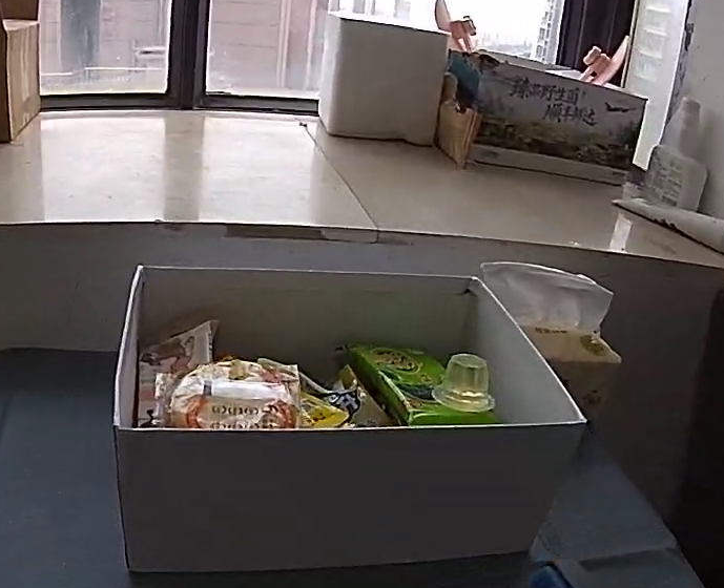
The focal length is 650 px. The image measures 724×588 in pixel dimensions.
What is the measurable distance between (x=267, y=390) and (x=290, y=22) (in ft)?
2.765

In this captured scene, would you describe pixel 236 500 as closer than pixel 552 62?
Yes

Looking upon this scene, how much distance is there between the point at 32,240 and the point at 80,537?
281mm

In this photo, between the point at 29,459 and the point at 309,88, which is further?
the point at 309,88

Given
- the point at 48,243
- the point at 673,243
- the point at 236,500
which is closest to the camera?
the point at 236,500

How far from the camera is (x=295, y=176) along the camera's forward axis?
732mm

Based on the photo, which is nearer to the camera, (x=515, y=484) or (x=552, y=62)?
(x=515, y=484)

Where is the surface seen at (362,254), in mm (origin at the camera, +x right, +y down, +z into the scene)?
(0, -37, 616)

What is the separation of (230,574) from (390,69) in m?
0.748

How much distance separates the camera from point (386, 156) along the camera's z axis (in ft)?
2.881

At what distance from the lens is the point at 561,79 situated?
901 mm

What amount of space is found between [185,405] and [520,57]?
1.040 metres

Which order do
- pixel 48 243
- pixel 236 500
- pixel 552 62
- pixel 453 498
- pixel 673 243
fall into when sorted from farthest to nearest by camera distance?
pixel 552 62 → pixel 673 243 → pixel 48 243 → pixel 453 498 → pixel 236 500

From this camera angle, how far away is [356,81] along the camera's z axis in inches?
35.91

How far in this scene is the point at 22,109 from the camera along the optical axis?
823mm

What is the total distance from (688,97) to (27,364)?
980 mm

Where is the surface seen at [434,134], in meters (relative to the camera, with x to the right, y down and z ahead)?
(0.115, -0.244, 0.969)

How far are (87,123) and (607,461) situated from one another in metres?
0.821

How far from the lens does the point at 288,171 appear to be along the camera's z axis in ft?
2.450

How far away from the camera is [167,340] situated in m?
0.483

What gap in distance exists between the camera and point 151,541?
355mm

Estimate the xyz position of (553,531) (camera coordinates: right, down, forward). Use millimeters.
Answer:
(154, 179, 463)

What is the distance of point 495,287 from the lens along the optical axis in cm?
56.7
